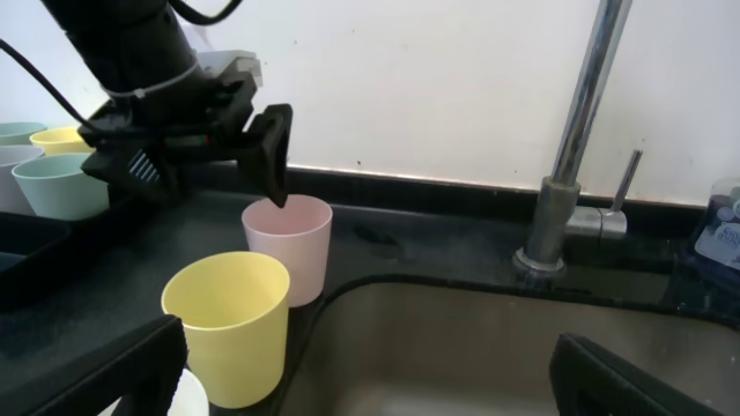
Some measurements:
Tell me the sideways offset of the faucet relative to the end effector.
(A) right: 194 mm
(B) left: 194 mm
=> (A)
How long is a straight line from the fingertips to the pink cup at pixel (289, 243)?
(A) 434 mm
(B) 214 mm
=> (B)
What is the current distance between the fingertips and the yellow cup at pixel (224, 294)?
(A) 287 mm
(B) 203 mm
=> (B)
How far is the faucet from me, looking through this camera?
(A) 558 mm
(B) 384 mm
(C) 182 mm
(D) 264 mm
=> (B)
